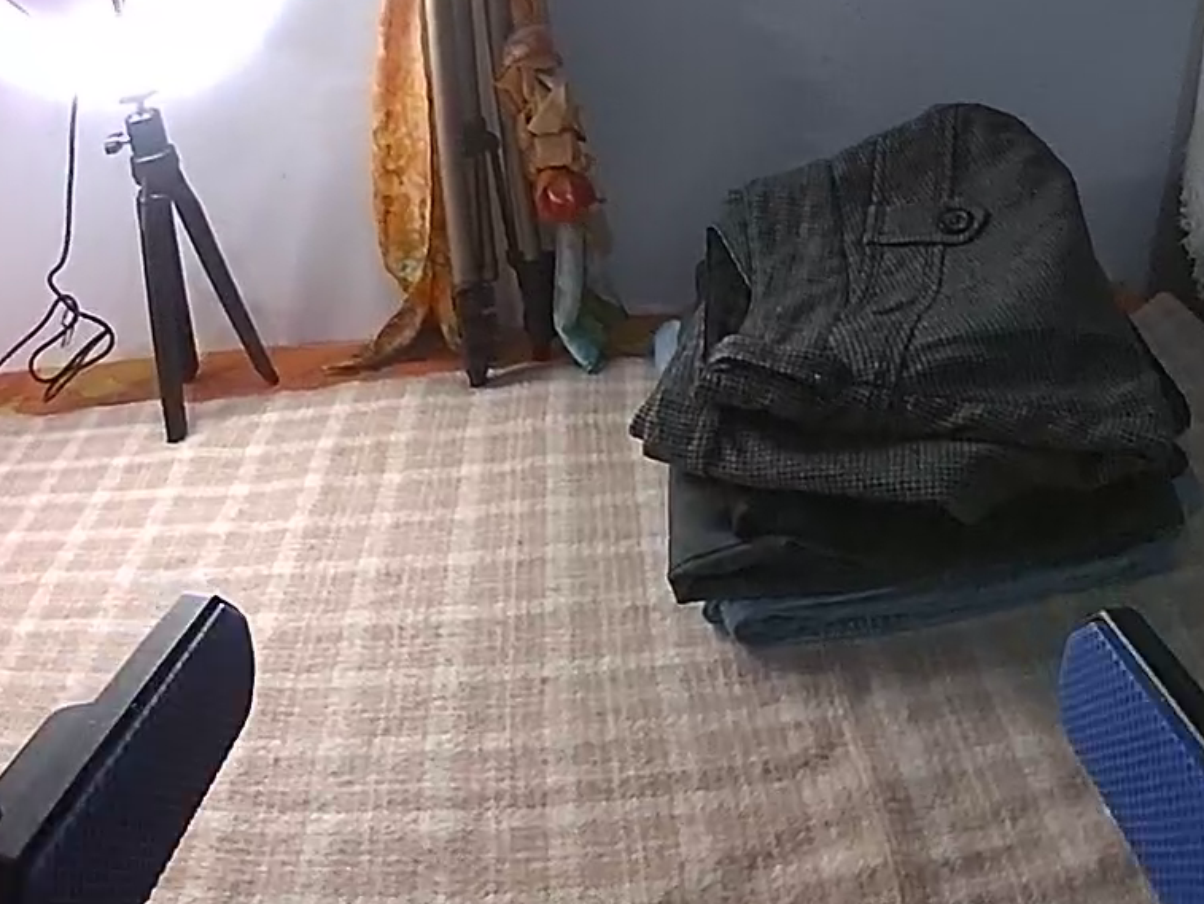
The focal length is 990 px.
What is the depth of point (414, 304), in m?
0.626
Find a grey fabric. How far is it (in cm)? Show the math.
Location: (908, 328)
Endpoints: (648, 450), (1099, 270)
Apparent size = sqrt((1099 - 648)^2 + (450 - 270)^2) = 486 px
Physical size: about 21.5 cm
Depth = focal length * physical size / apparent size = 990 * 21.5 / 486 = 43.8 cm
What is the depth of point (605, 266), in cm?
65.1
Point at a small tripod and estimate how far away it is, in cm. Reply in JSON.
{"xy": [148, 150], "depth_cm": 53.4}
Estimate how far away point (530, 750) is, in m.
0.326
